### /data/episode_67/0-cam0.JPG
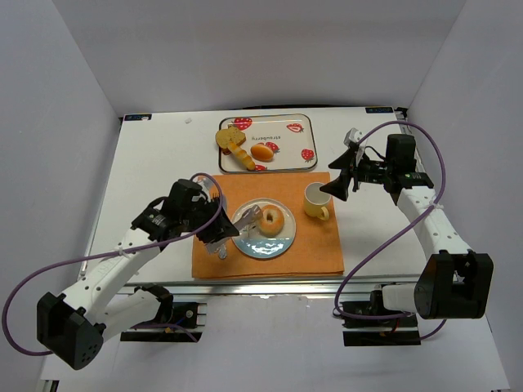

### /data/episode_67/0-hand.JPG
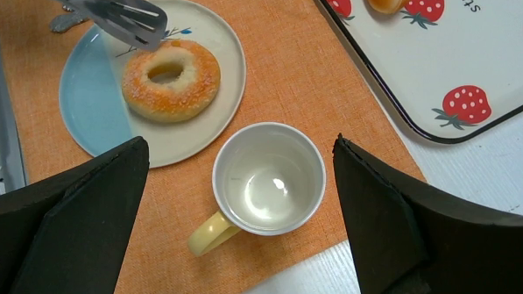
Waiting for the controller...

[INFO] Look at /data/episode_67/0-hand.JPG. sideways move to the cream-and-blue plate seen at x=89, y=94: 179mm left
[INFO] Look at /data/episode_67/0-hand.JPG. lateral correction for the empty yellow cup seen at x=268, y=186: right
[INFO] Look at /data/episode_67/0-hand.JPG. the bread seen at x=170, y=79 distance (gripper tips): 235mm
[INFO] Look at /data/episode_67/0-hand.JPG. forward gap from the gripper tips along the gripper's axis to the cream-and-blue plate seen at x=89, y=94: 168mm
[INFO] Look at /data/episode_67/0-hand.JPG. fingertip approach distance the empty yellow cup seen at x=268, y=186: 69mm
